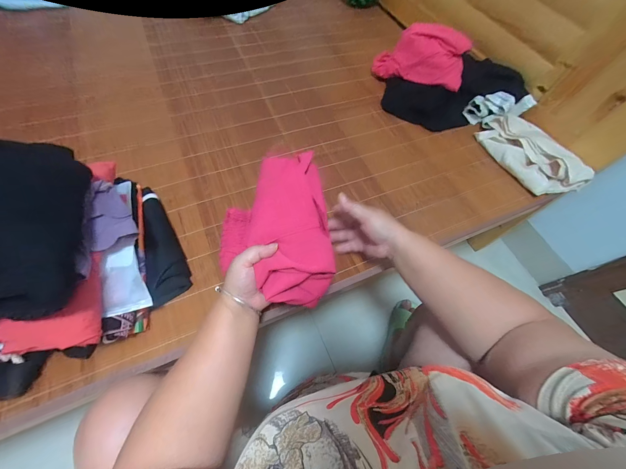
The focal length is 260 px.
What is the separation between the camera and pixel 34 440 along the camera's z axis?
2.212 feet

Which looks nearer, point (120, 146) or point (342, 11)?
point (120, 146)

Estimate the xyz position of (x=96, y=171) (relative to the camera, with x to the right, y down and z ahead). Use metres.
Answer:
(-0.340, -0.098, 0.415)

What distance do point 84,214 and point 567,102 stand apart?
981 millimetres

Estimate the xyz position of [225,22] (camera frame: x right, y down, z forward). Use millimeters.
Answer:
(-291, -705, 880)

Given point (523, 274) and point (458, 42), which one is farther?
point (523, 274)

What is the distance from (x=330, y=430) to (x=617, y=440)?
0.623 ft

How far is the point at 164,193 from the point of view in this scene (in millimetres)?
531

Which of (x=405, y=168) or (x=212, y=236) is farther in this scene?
(x=405, y=168)

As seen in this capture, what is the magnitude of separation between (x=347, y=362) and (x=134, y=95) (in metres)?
0.93

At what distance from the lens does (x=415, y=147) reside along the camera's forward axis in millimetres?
669

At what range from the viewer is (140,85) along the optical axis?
693 millimetres

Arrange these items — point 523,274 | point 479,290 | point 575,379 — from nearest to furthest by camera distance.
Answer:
point 575,379 < point 479,290 < point 523,274

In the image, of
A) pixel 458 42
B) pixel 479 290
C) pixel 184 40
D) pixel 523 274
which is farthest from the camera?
pixel 523 274

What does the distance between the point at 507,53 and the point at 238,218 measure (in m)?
0.88

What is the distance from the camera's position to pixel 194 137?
615 mm

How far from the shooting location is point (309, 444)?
210 mm

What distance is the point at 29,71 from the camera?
700mm

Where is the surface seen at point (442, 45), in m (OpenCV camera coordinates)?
(0.337, -0.493, 0.688)

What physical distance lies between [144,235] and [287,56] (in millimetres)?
716

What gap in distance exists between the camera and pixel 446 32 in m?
0.68

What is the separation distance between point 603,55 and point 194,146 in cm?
85.7

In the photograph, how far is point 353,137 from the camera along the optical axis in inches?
25.94
